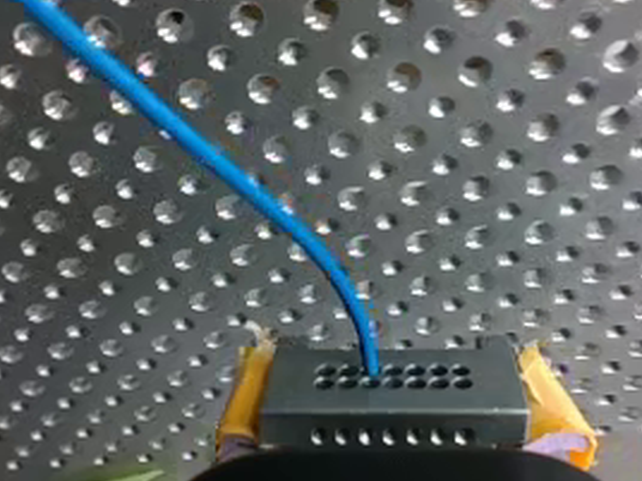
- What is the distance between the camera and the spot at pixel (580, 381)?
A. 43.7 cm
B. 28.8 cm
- B
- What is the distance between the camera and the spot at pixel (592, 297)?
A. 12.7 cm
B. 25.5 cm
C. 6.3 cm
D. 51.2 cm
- B
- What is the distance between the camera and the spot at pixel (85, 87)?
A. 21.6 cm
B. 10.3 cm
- A
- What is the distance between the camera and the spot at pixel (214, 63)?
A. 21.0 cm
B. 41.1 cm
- A
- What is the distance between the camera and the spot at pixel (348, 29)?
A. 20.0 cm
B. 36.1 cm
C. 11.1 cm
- A
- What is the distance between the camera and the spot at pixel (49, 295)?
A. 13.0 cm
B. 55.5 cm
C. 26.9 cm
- C
